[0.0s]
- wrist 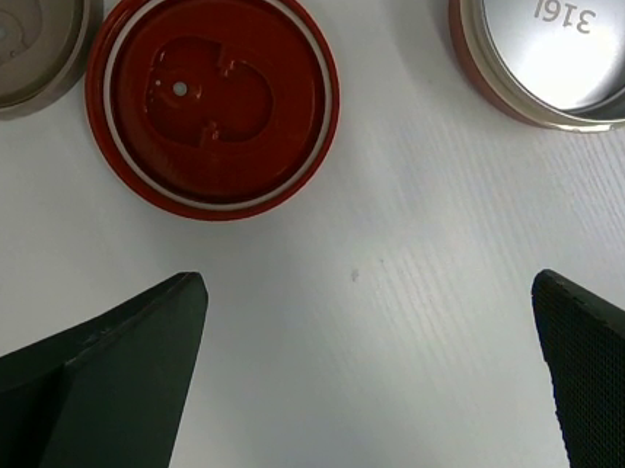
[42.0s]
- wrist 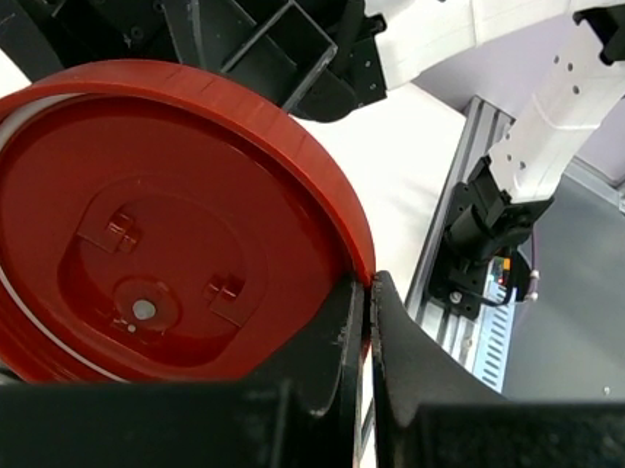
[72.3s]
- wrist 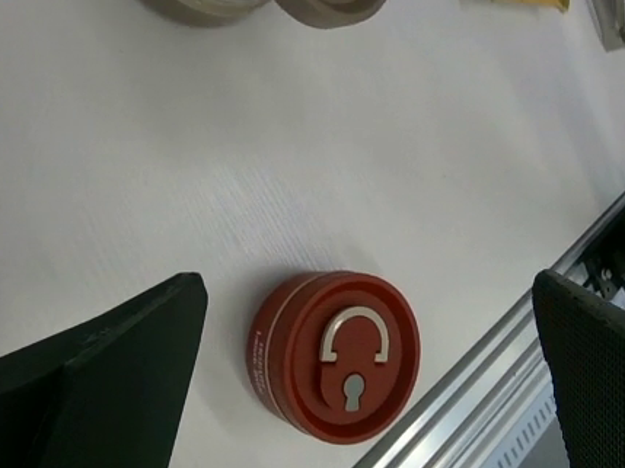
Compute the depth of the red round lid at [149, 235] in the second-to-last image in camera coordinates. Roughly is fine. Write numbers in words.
sixteen centimetres
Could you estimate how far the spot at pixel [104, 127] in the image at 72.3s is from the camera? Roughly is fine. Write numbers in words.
thirty-seven centimetres
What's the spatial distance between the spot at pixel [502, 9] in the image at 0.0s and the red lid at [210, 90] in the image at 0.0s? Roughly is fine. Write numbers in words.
fifteen centimetres
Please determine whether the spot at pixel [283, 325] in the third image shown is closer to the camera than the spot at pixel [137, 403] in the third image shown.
no
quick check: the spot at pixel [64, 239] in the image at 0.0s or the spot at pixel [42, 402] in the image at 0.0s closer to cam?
the spot at pixel [42, 402] in the image at 0.0s
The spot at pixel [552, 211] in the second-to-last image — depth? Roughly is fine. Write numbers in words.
eighty-one centimetres
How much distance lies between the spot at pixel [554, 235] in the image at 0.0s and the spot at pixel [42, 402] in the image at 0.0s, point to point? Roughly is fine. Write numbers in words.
twenty-seven centimetres
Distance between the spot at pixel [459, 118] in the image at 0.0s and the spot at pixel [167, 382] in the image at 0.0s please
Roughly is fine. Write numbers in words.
twenty-one centimetres
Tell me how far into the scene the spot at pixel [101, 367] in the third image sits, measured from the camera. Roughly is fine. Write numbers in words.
ten centimetres
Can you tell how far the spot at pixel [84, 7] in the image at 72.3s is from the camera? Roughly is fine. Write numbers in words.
thirty-six centimetres
